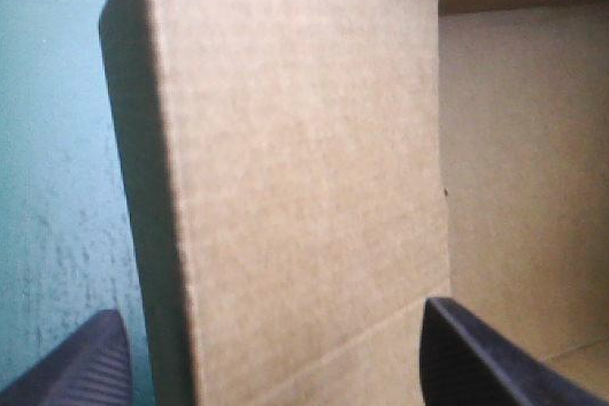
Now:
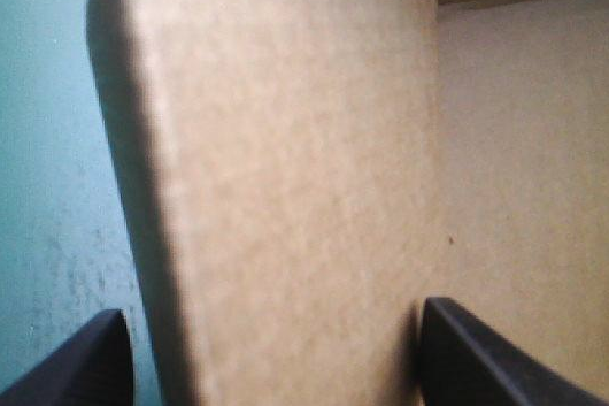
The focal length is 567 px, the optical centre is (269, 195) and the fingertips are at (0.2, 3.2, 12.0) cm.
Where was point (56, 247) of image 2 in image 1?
[45, 225]
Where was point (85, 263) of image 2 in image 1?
[71, 240]
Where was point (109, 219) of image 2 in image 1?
[93, 200]
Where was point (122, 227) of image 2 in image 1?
[105, 208]
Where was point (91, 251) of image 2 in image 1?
[77, 229]
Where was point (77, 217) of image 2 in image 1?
[64, 199]
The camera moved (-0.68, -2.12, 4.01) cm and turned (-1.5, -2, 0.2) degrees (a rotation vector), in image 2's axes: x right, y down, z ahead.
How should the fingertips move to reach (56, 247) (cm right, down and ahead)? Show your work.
Same point in image 1: (45, 225)
Lens distortion: small
With the camera's turn undone = (45, 225) rotated by (1.5, 2, -0.2) degrees = (68, 211)
Shift in y = 211 - 247 = -36 px
Pixels from centre = 211 - 195 = 16 px
Depth = (focal length · move down - pixels from centre · move ahead) / shift = (567 · (-2.12) - 16 · 4.01) / (-36) = (-1202.04 - 64.16) / (-36) = -1266.2 / (-36) = 35.2 cm
Right of the camera = (x - centre x) · depth / focal length = (56 - 269) · 35.2 / 567 = -13.2 cm
Down from the camera = (y - centre y) · depth / focal length = (247 - 195) · 35.2 / 567 = 3.2 cm
Offset = (right, down, depth) - fingertips = (-13.2, 3.2, 35.2) - (0.2, 3.2, 12.0) = (-13.4, 0.0, 23.2) cm
Would closing now pinch that exact spot? no
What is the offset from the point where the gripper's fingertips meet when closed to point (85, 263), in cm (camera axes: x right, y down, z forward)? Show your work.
Same point in image 1: (71, 240)
Lens distortion: small
With the camera's turn undone = (71, 240) rotated by (1.5, 2, -0.2) degrees = (93, 225)
Shift in y = 225 - 263 = -38 px
Pixels from centre = 225 - 195 = 30 px
Depth = (focal length · move down - pixels from centre · move ahead) / shift = (567 · (-2.12) - 30 · 4.01) / (-38) = (-1202.04 - 120.3) / (-38) = -1322.34 / (-38) = 34.8 cm
Right of the camera = (x - centre x) · depth / focal length = (85 - 269) · 34.8 / 567 = -11.3 cm
Down from the camera = (y - centre y) · depth / focal length = (263 - 195) · 34.8 / 567 = 4.2 cm
Offset = (right, down, depth) - fingertips = (-11.3, 4.2, 34.8) - (0.2, 3.2, 12.0) = (-11.5, 1.0, 22.8) cm
Would closing now pinch that exact spot? no
